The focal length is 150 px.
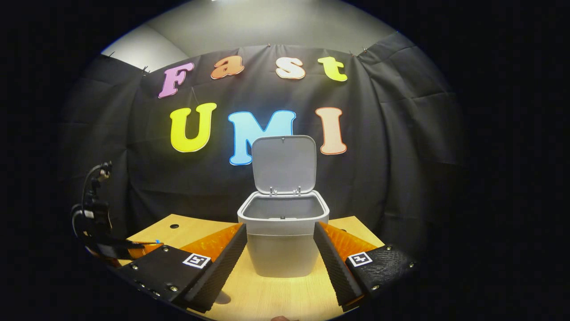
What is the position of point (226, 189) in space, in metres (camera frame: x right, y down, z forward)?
(-0.290, 0.146, 0.681)

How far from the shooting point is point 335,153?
0.735 meters

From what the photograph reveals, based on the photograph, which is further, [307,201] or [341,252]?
[307,201]

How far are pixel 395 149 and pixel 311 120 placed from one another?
1.776 ft

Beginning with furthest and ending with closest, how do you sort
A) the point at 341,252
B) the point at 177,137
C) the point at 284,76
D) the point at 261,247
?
1. the point at 284,76
2. the point at 177,137
3. the point at 261,247
4. the point at 341,252

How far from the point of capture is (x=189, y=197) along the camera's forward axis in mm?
653

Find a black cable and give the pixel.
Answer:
[84, 185]

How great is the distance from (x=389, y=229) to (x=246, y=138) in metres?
1.042

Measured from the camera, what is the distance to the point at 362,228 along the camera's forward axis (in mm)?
572

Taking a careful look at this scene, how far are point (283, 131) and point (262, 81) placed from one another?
37.4cm

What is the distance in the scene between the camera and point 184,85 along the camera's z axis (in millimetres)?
580

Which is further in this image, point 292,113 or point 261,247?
point 292,113

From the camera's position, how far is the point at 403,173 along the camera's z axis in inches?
22.95

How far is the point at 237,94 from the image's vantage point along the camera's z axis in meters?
0.656

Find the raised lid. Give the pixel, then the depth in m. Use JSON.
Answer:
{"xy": [283, 162], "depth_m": 0.438}

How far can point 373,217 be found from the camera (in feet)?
2.419

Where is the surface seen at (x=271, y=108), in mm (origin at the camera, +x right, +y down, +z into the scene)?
(-59, -340, 701)

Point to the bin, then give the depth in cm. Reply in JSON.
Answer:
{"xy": [282, 243], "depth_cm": 26.2}

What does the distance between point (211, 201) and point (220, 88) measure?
28.23 inches

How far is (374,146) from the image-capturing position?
0.718m
